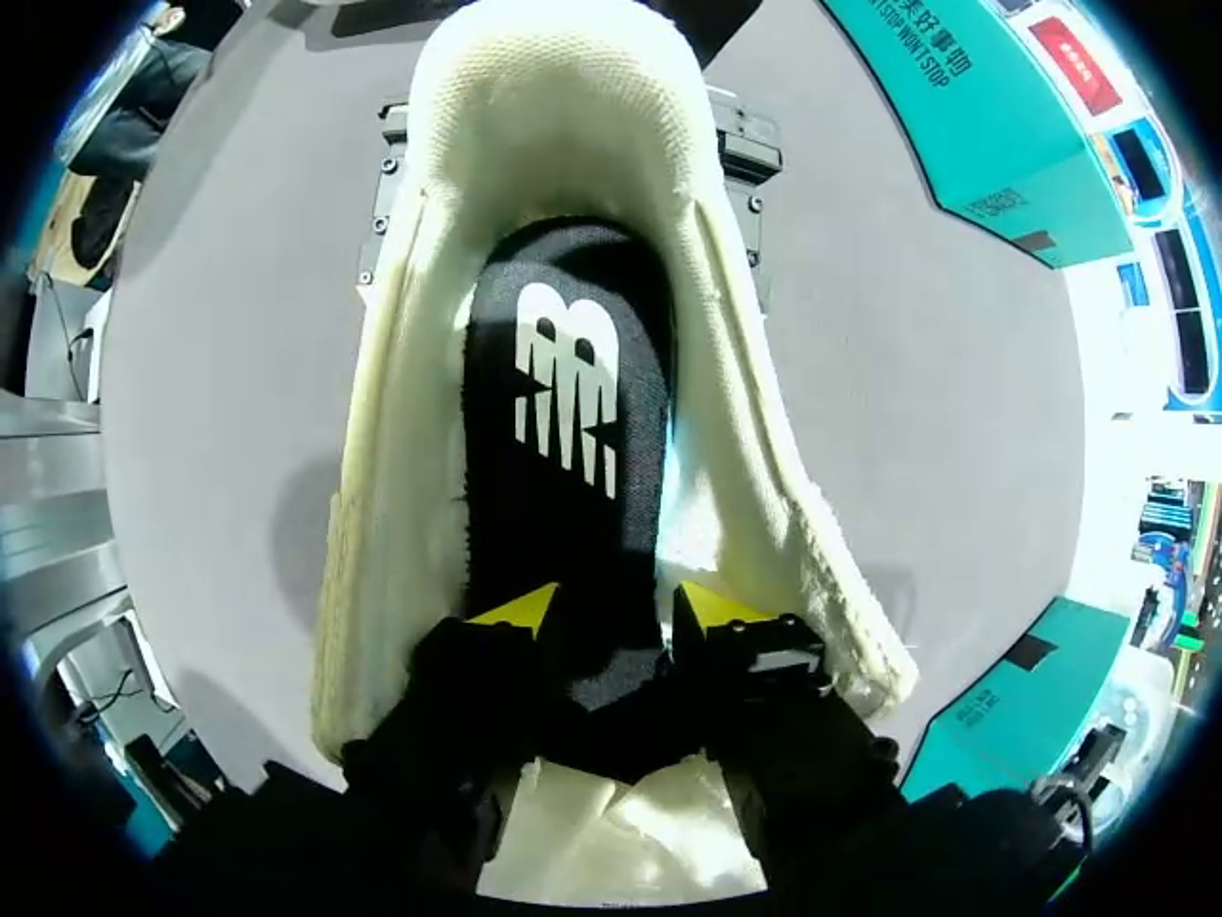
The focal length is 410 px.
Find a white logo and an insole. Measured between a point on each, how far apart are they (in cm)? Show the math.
White logo: pixel (583, 383), depth: about 10.6 cm
Insole: pixel (569, 339), depth: about 10.5 cm
Offset across the image: about 1.2 cm
Depth offset = 10.6 - 10.5 = 0.1 cm
Total distance = sqrt(offset across the image^2 + depth offset^2) = sqrt(1.2^2 + 0.1^2) = 1.2 cm
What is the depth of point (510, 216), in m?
0.092
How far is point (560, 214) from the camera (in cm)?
9.9
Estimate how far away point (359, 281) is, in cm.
9.2
